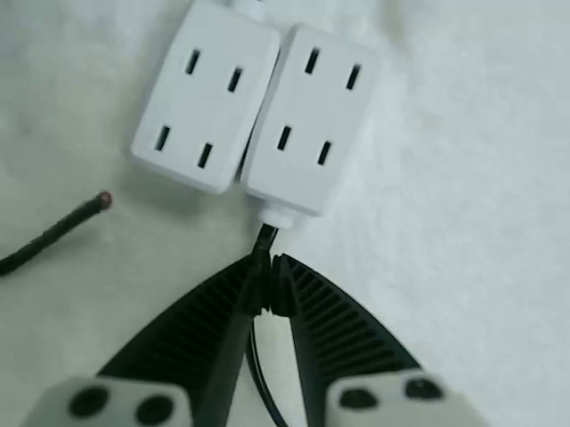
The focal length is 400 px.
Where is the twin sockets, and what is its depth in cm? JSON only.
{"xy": [307, 116], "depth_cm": 11.1}
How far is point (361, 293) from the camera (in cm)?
14.1
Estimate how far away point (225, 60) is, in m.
0.11
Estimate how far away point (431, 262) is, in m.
0.14
